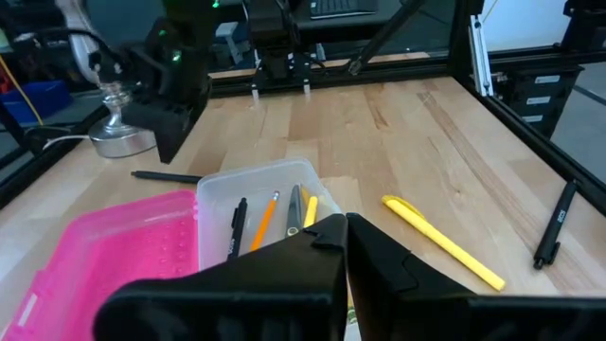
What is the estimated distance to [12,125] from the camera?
8.617 ft

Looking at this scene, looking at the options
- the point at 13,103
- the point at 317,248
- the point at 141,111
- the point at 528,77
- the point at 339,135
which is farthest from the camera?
the point at 13,103

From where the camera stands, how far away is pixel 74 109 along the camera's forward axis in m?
3.131

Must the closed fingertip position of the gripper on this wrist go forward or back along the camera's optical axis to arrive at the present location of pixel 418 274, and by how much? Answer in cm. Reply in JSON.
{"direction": "back", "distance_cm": 4.6}

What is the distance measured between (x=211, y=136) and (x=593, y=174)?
0.519 meters

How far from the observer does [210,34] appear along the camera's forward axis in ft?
1.059

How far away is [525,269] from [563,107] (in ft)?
1.886

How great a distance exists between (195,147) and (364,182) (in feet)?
0.923

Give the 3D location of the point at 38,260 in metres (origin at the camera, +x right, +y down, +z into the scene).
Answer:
(-0.286, 0.093, 0.325)

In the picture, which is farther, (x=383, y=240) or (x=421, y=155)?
(x=421, y=155)

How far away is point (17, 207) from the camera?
40.7 cm

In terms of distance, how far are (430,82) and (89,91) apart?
390.7 centimetres

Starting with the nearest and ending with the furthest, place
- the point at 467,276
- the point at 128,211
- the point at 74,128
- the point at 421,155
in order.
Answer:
1. the point at 467,276
2. the point at 128,211
3. the point at 421,155
4. the point at 74,128

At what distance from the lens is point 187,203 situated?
0.349 meters

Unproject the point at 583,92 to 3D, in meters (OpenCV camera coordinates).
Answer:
(2.012, -0.590, 2.192)

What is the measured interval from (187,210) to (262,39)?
37.9 cm

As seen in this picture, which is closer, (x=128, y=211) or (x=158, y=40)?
(x=158, y=40)

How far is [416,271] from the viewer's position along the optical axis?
0.214ft

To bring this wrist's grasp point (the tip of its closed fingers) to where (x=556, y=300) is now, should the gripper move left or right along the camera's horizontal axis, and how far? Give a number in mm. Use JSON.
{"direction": "right", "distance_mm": 19}

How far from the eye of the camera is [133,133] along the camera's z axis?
49.2 cm

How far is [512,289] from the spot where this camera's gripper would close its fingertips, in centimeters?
22.4

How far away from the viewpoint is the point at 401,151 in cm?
42.6

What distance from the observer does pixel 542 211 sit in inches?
12.30

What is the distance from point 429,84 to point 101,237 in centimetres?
59.7

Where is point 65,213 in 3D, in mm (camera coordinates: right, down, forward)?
(-307, 51, 388)

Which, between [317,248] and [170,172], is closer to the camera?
[317,248]

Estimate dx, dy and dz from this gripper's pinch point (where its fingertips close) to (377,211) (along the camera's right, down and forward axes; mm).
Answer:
(68, 22, 226)
